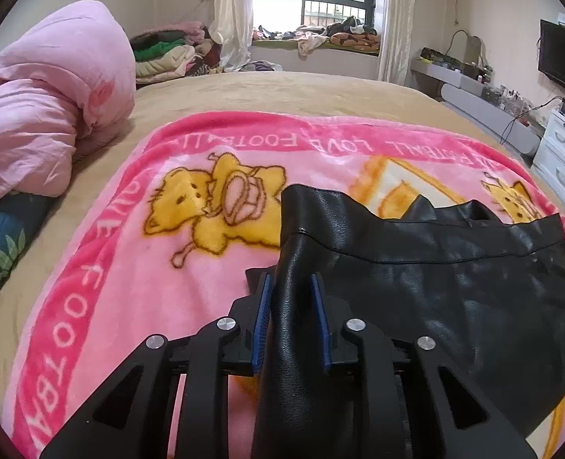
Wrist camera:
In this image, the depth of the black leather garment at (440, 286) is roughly 14.2 centimetres.
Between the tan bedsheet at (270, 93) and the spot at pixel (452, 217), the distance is 75.3 centimetres.
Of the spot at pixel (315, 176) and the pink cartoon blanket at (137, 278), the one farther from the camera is the spot at pixel (315, 176).
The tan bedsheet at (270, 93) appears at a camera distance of 75.6 centimetres.
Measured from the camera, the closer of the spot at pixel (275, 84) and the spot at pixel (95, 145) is the spot at pixel (95, 145).
